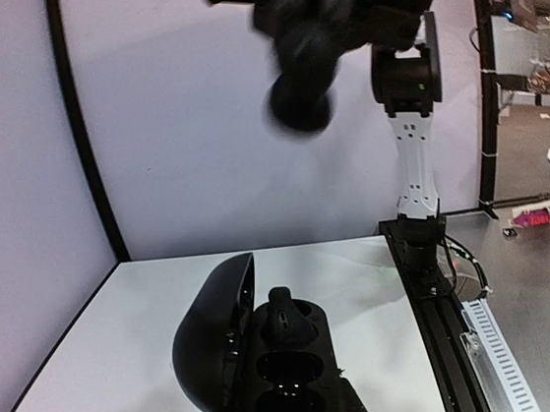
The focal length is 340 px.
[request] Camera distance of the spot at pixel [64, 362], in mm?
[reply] ~527 millimetres
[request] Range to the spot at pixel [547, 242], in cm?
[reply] ~58 centimetres
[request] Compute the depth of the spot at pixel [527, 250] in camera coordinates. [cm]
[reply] ~58 centimetres
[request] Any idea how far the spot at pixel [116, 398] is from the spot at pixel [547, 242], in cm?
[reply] ~91 centimetres
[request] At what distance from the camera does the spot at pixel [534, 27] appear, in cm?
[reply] ~52 centimetres
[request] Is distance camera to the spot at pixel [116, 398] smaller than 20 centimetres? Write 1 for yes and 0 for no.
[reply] 0
